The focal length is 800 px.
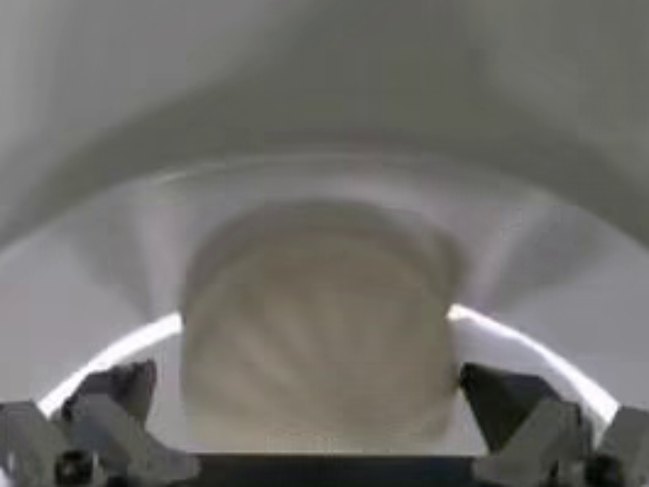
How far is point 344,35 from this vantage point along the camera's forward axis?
24.3 centimetres

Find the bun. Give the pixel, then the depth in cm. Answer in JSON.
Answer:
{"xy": [319, 324], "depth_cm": 25.1}

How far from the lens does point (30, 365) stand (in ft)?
0.77

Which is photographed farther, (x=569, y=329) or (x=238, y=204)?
(x=569, y=329)

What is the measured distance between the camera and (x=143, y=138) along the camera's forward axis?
243mm

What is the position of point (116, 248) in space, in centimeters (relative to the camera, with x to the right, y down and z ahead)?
(-5.9, 0.1, 22.5)

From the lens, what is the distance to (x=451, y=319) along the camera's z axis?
9.78 inches

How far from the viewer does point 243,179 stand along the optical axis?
0.22 meters

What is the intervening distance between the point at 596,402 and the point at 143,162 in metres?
0.16

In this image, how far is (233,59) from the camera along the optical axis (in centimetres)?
24.1

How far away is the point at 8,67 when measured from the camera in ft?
0.77

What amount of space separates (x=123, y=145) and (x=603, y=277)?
14.9 cm

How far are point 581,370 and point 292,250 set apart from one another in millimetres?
98

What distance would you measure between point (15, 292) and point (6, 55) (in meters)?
0.07

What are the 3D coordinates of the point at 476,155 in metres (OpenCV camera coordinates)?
(0.047, -0.028, 0.253)

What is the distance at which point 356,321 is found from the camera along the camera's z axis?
24.6 centimetres
